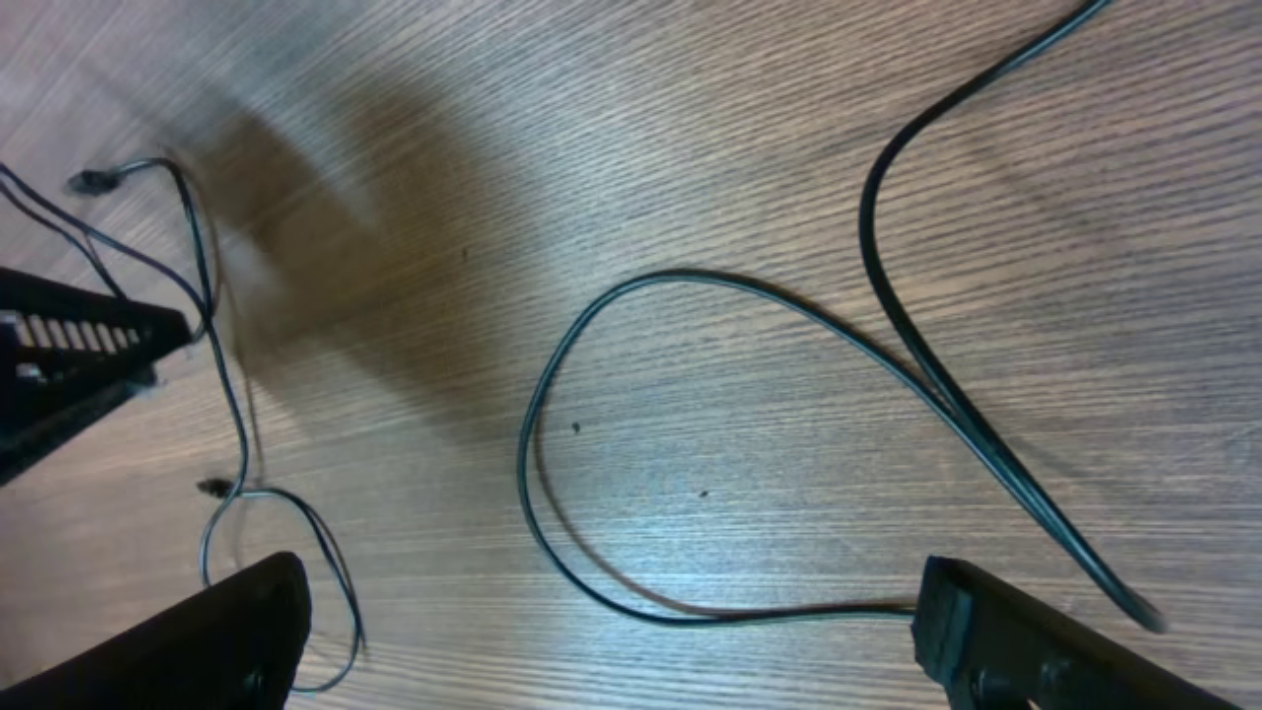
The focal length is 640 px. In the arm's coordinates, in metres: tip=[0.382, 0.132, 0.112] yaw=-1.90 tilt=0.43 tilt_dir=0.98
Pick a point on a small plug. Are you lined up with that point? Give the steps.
Small plug: pixel (89, 184)
Spot straight below the gripper: (786, 353)
Offset right in the image ≈ -0.370 m
Offset up in the image ≈ 0.041 m
Image right, in the arm's axes = (cos(yaw), sin(yaw)) = (cos(-1.90), sin(-1.90)) = (-0.323, -0.946)
Image up, in the arm's axes = (-sin(yaw), cos(yaw)) = (0.946, -0.323)
Move = offset right · image right + offset up · image up = -0.370 · (-0.323, -0.946) + 0.041 · (0.946, -0.323) = (0.158, 0.337) m
Target = tip + move = (0.382, 0.132) + (0.158, 0.337) = (0.540, 0.469) m
Distance to move = √(0.158² + 0.337²) = 0.372 m
Lined up (within 0.02 m)? 0.372 ≥ 0.02, so no
